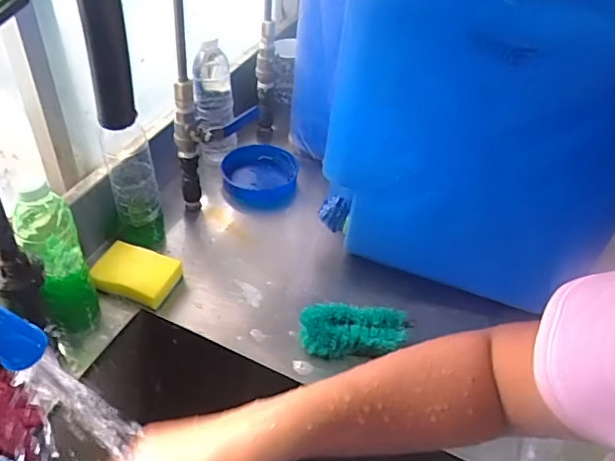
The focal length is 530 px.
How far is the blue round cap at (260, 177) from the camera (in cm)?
85.4
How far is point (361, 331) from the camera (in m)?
0.586
